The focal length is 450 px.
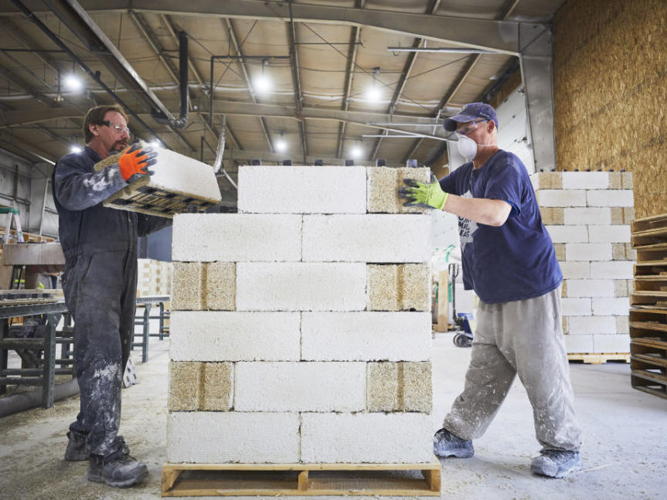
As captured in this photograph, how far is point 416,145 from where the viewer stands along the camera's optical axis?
55.7 ft

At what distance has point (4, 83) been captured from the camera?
11.9 meters

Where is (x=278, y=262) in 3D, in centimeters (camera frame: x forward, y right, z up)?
(252, -31, -7)

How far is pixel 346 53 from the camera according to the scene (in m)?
10.6

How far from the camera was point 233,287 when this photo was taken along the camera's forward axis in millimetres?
2510

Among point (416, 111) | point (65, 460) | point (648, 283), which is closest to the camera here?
point (65, 460)

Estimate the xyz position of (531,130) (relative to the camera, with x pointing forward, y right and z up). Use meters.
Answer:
(9.44, 4.13, 2.50)

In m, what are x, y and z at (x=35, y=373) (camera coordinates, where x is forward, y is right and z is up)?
(4.70, -3.10, -1.28)

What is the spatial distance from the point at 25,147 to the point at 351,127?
12.2 m

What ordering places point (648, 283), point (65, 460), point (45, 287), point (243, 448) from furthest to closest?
point (45, 287), point (648, 283), point (65, 460), point (243, 448)

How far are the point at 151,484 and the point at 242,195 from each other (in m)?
1.68

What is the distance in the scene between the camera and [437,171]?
18.0 meters

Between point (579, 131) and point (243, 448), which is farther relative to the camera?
point (579, 131)

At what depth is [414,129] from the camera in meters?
14.2

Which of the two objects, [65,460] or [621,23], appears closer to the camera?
[65,460]

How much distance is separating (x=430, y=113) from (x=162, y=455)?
13.0 m

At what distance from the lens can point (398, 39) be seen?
10.1 metres

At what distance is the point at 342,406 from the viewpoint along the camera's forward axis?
8.02 feet

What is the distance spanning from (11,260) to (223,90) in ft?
28.0

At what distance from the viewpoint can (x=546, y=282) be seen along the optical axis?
272 cm

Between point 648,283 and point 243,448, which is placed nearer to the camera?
point 243,448

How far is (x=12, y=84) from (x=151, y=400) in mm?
11577

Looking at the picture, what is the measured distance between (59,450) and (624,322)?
7.02 metres
